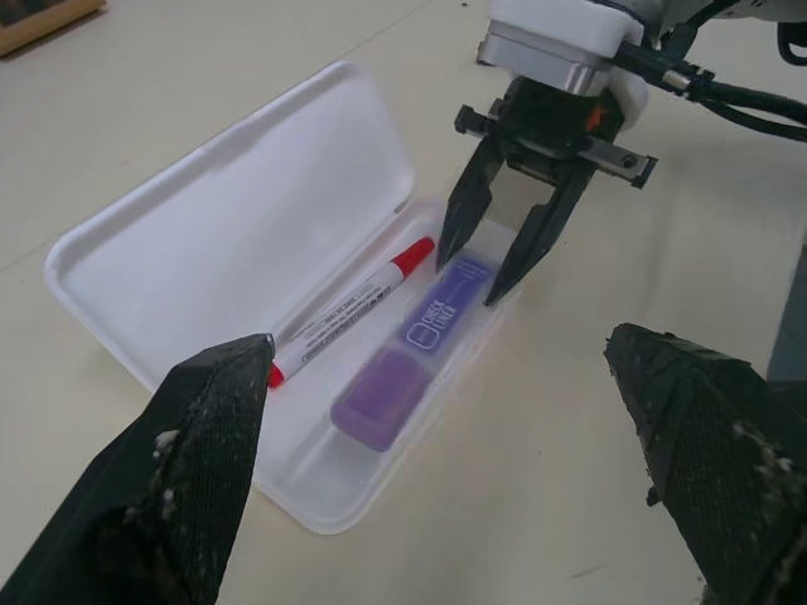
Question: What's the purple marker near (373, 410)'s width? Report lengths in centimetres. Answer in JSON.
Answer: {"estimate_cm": 2.8}

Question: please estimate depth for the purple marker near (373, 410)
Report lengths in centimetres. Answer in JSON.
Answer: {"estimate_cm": 22.6}

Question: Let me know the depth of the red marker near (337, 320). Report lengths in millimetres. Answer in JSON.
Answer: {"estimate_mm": 278}

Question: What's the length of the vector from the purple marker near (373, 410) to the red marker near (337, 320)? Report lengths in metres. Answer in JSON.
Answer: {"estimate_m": 0.069}

